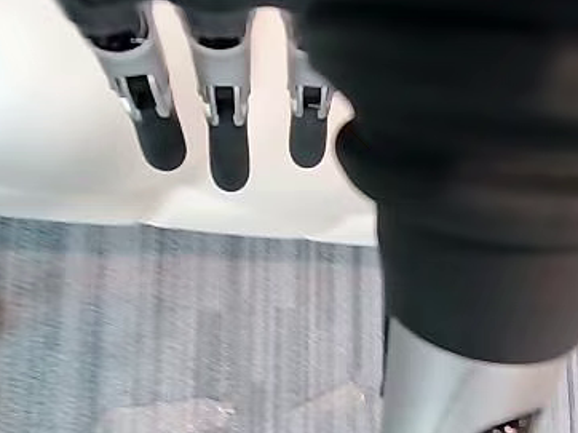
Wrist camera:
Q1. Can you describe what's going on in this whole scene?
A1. Three grey mechanical fingers with dark tips reach in from the top over a smooth, pale surface. A big black ribbed part with a silvery section below it fills the right side. Beneath the pale surface is a blurry grey-blue striped area that looks like carpet.

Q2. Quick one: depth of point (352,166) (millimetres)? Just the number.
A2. 65

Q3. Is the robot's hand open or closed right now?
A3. It looks open, with its fingers extended and apart.

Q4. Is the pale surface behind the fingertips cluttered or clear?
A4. Clear, as far as can be seen

